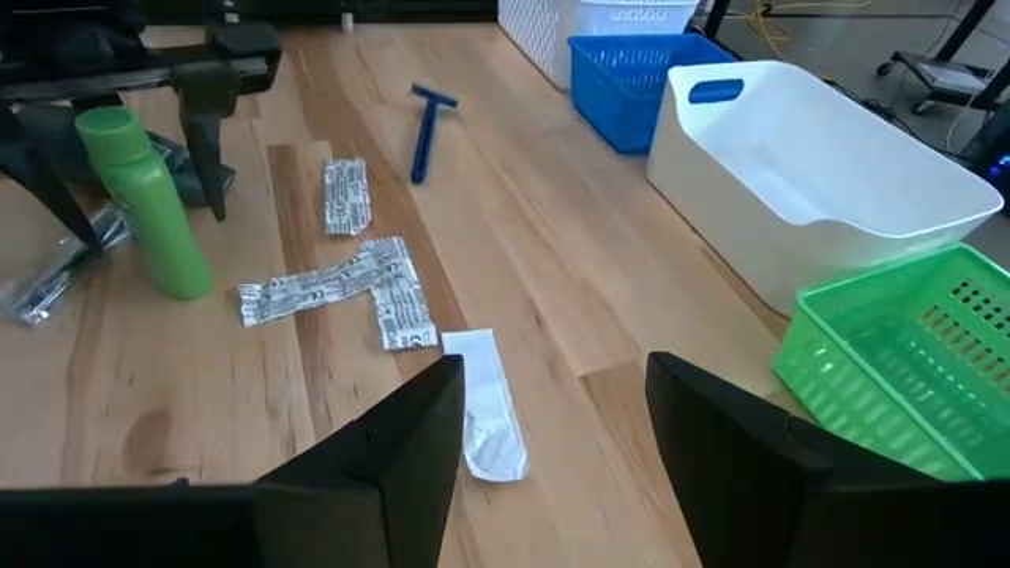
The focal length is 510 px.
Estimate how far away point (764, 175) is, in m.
0.443
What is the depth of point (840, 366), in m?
0.247
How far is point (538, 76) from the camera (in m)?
0.526
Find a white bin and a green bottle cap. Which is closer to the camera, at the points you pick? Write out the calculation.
White bin: at (815, 194), depth ≈ 42.2 cm
Green bottle cap: at (114, 134), depth ≈ 20.8 cm
Depths: 20.8 < 42.2
Closer to the camera: green bottle cap
